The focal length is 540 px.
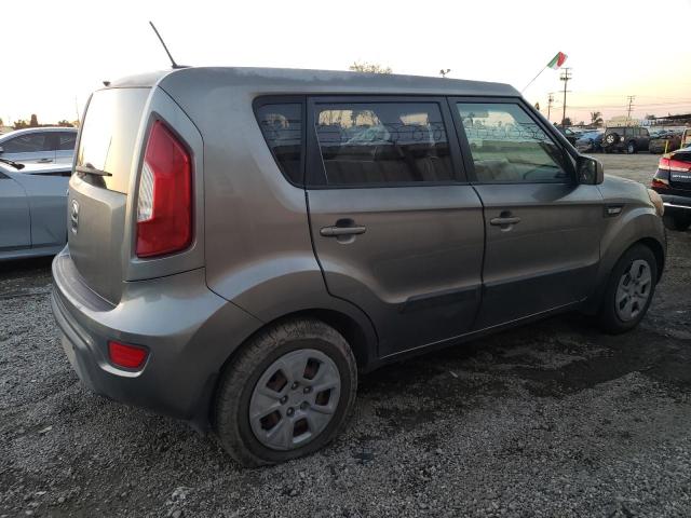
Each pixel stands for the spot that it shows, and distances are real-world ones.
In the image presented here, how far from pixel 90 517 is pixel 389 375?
1772mm

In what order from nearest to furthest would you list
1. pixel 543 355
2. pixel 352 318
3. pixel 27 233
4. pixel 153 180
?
pixel 153 180, pixel 352 318, pixel 543 355, pixel 27 233

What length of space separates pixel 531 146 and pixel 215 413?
2.36m

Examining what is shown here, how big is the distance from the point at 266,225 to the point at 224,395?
71 cm

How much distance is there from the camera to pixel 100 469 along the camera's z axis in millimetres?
2404

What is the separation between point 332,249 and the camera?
234cm

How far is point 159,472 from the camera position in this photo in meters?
2.39

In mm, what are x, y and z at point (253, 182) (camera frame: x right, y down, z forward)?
(-367, -302, 2150)

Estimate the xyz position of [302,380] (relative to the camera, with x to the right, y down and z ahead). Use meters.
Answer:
(-0.19, 0.53, 2.38)

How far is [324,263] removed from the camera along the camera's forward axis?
2.31 meters

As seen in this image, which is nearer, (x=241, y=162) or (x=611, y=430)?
(x=241, y=162)

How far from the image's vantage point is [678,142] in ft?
95.2

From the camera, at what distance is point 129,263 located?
2.06m

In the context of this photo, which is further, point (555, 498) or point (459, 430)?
point (459, 430)

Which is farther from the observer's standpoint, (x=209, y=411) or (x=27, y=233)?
(x=27, y=233)

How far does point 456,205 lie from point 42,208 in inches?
178

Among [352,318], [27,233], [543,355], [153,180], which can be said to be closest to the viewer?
[153,180]

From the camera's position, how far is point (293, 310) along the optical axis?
2254 mm

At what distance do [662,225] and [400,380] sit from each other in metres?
2.34

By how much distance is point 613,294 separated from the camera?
147 inches

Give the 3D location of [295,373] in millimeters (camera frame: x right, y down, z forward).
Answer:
(-217, 498, 2342)

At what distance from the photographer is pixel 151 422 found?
2771 mm

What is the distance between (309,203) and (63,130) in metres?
7.13
